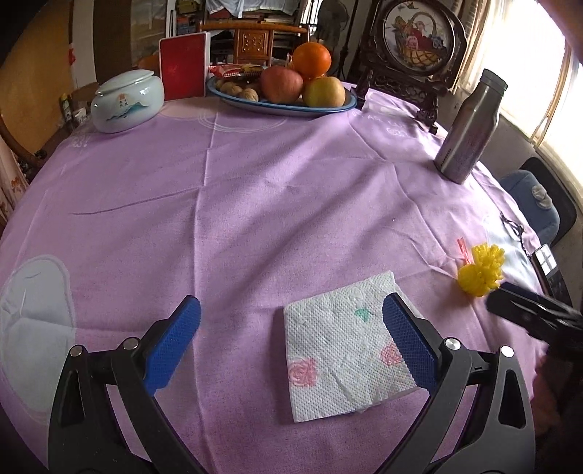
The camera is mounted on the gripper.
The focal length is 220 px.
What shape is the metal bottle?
A tall cylinder
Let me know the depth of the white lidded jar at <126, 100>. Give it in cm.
19.8 centimeters
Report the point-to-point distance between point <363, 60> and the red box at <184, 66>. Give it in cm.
34.5 centimeters
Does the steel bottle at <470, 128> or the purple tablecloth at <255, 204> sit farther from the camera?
the steel bottle
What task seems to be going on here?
The gripper seems to be handling a cloth laid out on the table, perhaps to fold it.
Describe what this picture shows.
A black two-fingered gripper is over a table with a purple cover, where there is a pale cloth with small colored motifs, a bowl of fruit, a lidded pot, a metal bottle and a crumpled yellow item near a person's hand.
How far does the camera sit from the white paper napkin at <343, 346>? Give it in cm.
11.5 centimeters
